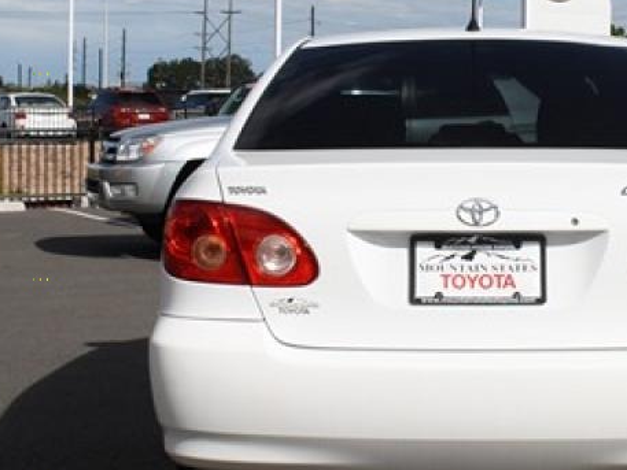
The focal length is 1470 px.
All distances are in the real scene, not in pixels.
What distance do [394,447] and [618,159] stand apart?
3.46 feet

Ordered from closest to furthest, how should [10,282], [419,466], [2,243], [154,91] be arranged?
1. [419,466]
2. [10,282]
3. [2,243]
4. [154,91]

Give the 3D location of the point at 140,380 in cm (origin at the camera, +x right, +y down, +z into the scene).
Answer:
(-84, 71, 740)

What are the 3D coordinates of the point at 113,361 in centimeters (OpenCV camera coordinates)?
(-104, 65, 793)

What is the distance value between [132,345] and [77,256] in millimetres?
5172

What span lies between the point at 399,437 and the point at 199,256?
2.55 feet

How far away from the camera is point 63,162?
20886 millimetres

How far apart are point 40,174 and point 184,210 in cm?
1686

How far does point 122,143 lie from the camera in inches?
523

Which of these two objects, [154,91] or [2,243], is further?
[154,91]

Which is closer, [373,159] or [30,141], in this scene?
[373,159]

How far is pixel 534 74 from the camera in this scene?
199 inches

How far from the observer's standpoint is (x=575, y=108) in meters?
4.76

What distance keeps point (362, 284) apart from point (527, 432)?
0.60m

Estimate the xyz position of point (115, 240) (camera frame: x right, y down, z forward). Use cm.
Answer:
(-198, 5, 1515)

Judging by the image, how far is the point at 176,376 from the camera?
4.14 meters

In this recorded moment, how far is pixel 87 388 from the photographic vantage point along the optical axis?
7.25 metres

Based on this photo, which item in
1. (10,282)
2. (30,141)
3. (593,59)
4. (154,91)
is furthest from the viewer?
(154,91)

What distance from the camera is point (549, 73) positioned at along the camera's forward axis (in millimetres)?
5029

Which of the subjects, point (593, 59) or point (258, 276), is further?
point (593, 59)

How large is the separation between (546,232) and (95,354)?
4555 mm

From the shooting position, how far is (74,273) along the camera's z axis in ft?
39.6

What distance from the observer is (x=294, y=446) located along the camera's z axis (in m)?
4.05
